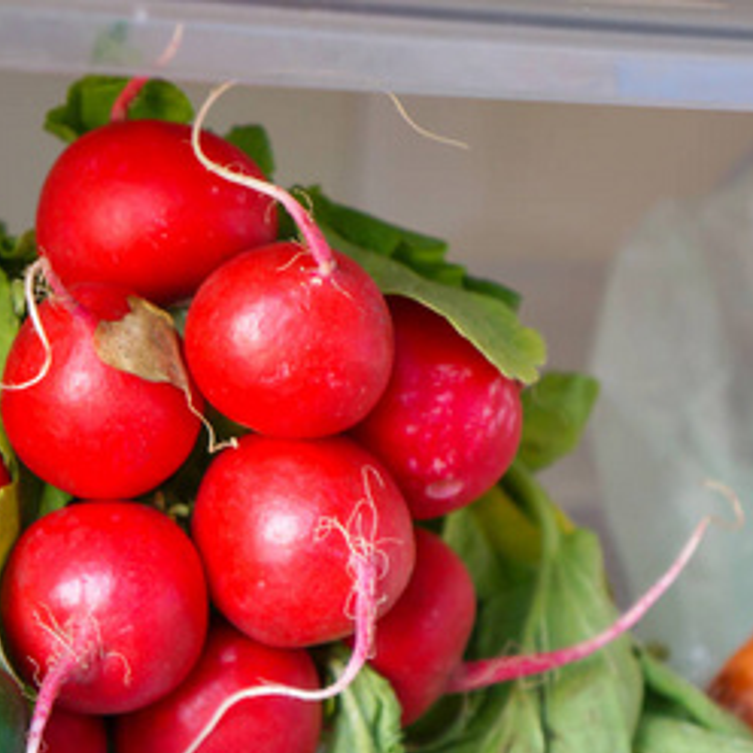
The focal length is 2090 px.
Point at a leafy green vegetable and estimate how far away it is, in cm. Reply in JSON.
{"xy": [432, 283], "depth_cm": 35.9}
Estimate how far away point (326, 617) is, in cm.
32.8
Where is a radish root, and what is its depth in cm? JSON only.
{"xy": [362, 639], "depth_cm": 31.9}
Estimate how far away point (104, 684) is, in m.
0.323
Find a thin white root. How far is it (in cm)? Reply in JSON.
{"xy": [265, 189], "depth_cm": 31.9}
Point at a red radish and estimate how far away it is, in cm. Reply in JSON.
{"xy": [289, 329], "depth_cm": 31.7}
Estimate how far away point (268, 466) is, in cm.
32.8
